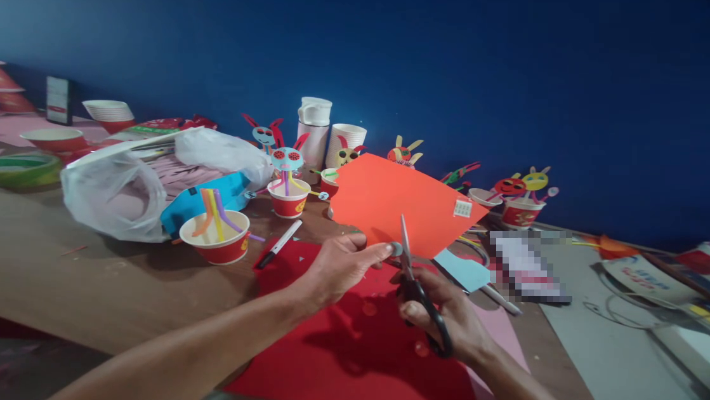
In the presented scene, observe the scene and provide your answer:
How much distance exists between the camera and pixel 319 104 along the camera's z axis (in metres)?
0.363

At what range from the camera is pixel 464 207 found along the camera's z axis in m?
0.242

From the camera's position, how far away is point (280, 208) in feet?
1.297

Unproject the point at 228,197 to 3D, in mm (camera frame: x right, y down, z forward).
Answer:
(-220, -6, 337)

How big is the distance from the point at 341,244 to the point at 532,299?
372mm

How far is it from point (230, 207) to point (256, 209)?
0.053m

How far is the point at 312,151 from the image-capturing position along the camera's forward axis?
0.440 meters

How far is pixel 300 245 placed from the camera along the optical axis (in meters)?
0.353

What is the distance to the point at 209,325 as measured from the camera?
0.177m

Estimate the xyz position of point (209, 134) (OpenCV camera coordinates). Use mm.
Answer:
(-236, -141, 304)

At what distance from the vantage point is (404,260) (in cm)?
22.4

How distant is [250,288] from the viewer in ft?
0.899

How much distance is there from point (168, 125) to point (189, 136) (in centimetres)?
35.0

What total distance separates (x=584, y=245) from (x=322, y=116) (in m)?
0.705

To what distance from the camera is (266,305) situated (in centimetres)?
18.1

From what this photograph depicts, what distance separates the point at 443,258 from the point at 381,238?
8.29 inches

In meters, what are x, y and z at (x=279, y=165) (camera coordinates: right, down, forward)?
(-0.134, -0.081, 0.341)
